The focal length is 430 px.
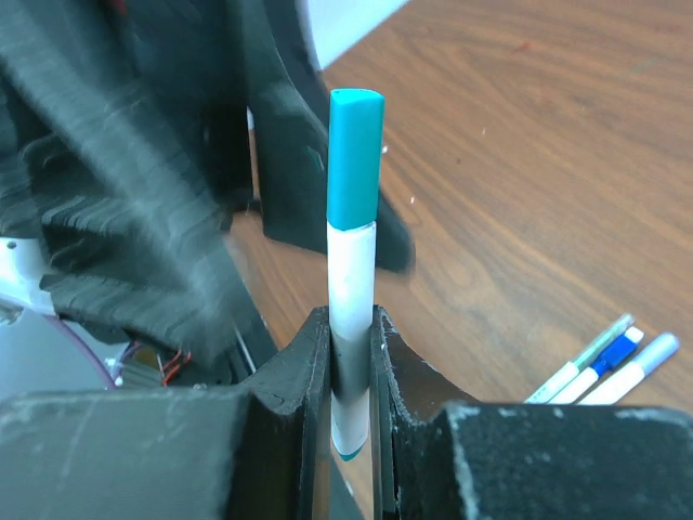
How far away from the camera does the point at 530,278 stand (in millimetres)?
340

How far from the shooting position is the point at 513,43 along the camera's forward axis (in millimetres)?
484

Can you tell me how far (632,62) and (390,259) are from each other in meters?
0.42

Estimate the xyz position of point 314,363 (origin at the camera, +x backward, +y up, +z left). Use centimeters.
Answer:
(-9.4, -2.1, 0.9)

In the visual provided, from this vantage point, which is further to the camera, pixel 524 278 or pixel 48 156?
pixel 524 278

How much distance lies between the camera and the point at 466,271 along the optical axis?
367 mm

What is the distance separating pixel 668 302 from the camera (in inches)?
11.44

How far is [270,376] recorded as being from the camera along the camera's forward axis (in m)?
0.09

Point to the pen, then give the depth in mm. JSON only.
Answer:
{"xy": [352, 271], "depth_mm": 106}

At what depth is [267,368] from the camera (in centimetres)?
9.2

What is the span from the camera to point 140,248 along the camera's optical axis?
0.09 m

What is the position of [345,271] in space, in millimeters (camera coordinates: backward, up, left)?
(-106, -1, 2)

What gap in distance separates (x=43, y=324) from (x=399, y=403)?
2.232 ft

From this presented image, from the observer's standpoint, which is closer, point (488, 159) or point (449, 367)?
point (449, 367)

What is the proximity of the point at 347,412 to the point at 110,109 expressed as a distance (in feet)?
0.34

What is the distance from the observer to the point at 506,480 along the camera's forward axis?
30 millimetres

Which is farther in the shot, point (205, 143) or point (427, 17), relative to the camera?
point (427, 17)

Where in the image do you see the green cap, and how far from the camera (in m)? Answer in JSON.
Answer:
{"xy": [355, 157], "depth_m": 0.093}

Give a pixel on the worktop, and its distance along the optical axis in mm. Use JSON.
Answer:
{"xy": [520, 163], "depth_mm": 399}

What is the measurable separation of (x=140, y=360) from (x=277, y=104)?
16.81 inches
